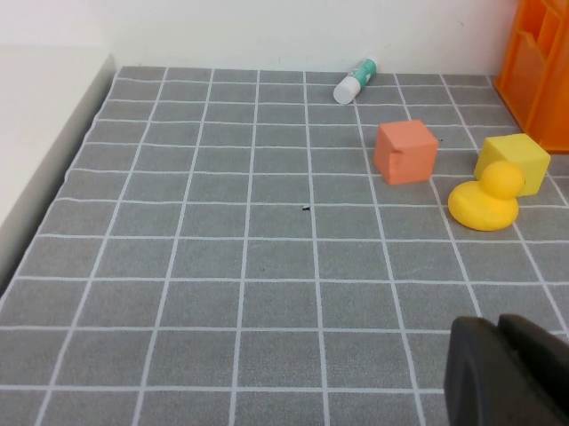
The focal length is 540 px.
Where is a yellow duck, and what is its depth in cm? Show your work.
Position in the image: (483, 204)
Endpoints: (459, 221), (524, 178)
Span in the image = sqrt((524 - 459)^2 + (221 - 178)^2) = 78 px
True span ≈ 5.3 cm
Distance = focal length * true span / span in the image = 540 * 5.3 / 78 = 36.7 cm
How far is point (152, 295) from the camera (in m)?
0.338
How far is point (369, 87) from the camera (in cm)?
56.0
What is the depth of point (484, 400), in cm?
8.0
